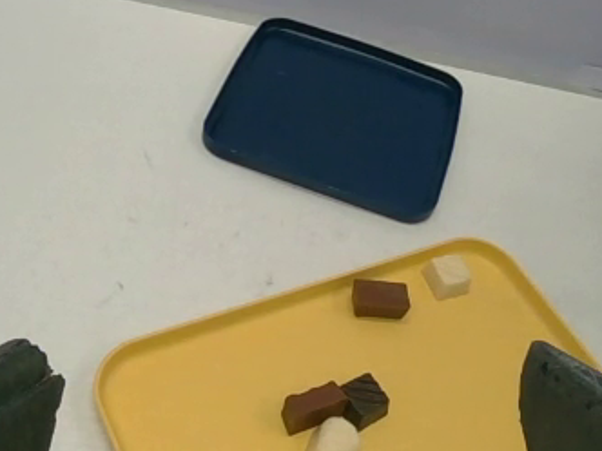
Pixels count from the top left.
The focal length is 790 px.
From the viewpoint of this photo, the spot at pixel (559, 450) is 12.1 cm away.
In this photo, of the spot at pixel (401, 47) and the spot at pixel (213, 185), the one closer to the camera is the spot at pixel (213, 185).
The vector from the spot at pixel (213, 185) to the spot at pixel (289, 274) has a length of 9.1 cm.
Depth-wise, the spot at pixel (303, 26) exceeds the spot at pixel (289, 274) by 17.2 cm.
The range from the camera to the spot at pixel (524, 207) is 61.9 cm.
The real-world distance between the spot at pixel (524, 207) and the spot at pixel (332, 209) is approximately 15.9 cm.
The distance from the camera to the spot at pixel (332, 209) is 57.6 cm.
